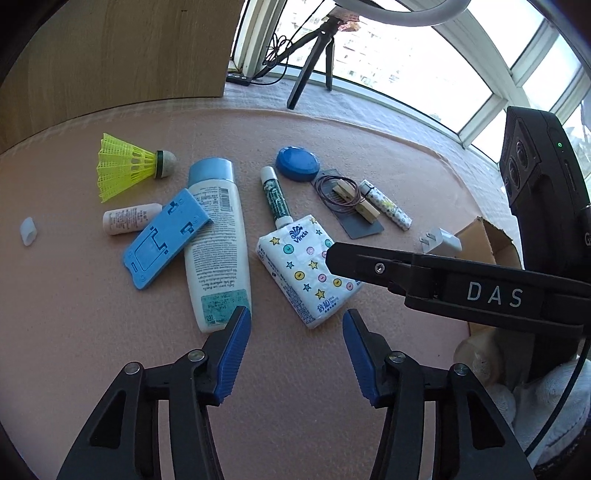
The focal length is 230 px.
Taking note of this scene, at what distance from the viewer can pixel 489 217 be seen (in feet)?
1.476

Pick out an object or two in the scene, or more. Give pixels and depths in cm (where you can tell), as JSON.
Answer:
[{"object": "white cap", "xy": [28, 231]}, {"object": "small pale tube", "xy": [126, 218], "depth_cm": 14.2}, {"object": "tripod", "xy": [314, 63], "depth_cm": 28.7}, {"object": "blue cap", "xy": [298, 163], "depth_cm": 23.6}, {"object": "cardboard box", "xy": [491, 236], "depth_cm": 28.2}, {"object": "Vinda tissue pack", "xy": [296, 259], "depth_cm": 16.3}]

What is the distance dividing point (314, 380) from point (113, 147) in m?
0.248

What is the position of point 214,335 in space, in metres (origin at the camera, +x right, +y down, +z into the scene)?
(-0.036, 0.037, 0.091)

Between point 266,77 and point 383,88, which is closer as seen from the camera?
point 266,77

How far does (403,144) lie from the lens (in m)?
0.404

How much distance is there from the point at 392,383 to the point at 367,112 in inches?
21.14

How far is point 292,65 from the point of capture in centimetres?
39.5

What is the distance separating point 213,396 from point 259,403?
0.092 m

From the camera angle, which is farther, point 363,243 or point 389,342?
point 363,243

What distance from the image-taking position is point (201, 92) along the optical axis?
267 mm

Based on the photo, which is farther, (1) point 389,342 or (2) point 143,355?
(1) point 389,342

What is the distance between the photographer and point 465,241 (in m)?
0.266

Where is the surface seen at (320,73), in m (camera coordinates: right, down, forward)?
(0.056, -0.433, 0.424)

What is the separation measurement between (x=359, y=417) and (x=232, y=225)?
0.185 meters

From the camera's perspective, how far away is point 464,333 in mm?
225

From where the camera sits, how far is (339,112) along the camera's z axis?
0.382 metres

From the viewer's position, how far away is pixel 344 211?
0.792ft
